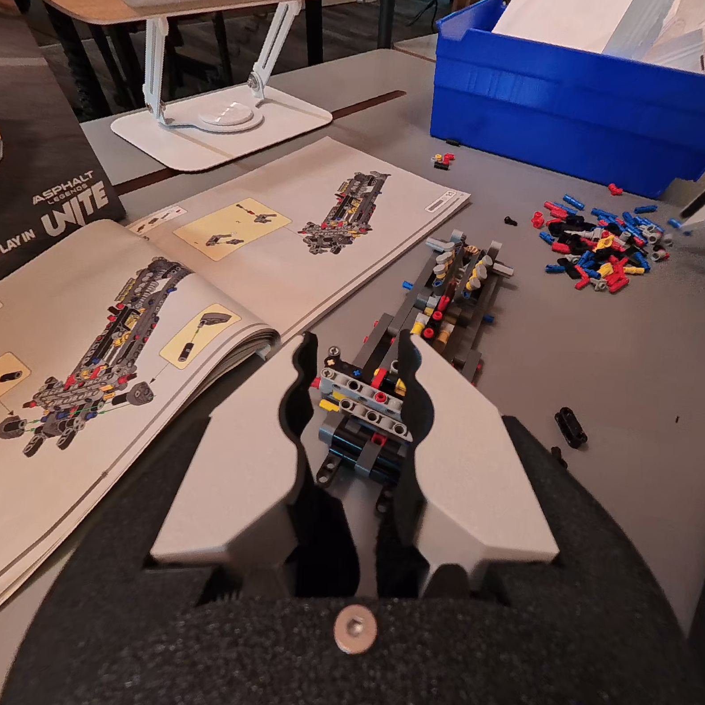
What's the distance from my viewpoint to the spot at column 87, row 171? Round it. 29 cm
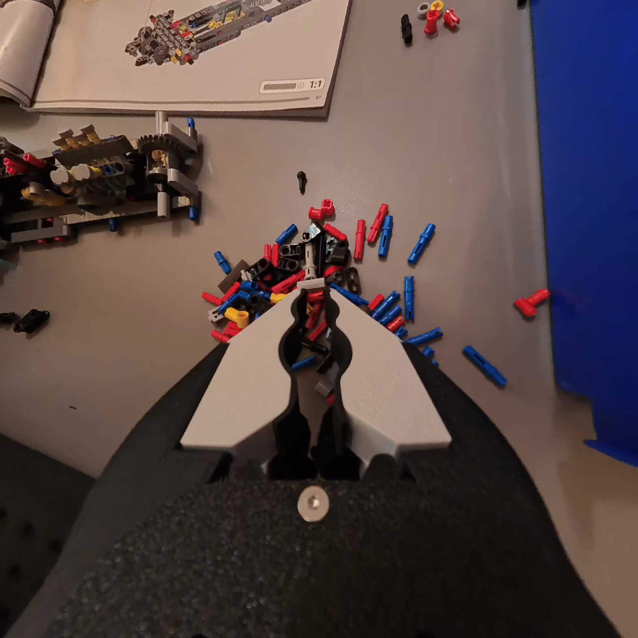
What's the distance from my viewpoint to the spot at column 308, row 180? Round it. 17 cm
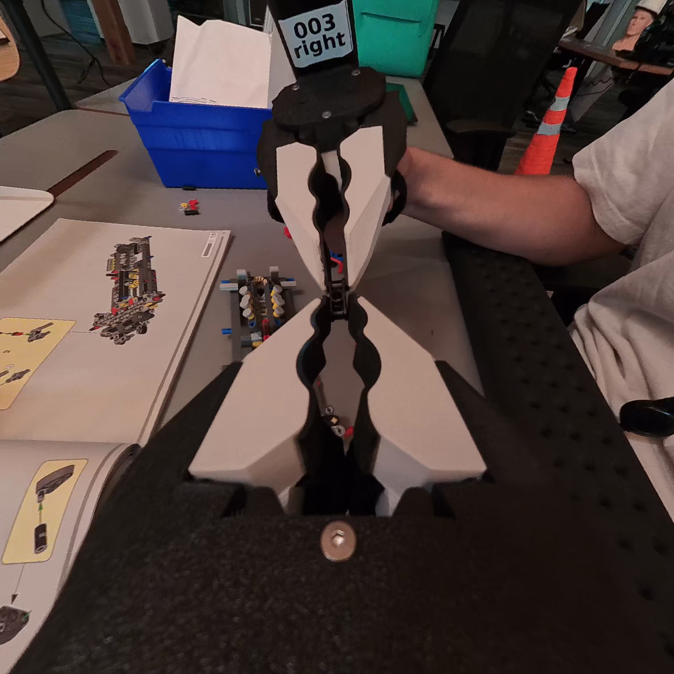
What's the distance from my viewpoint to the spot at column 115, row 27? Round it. 291 cm
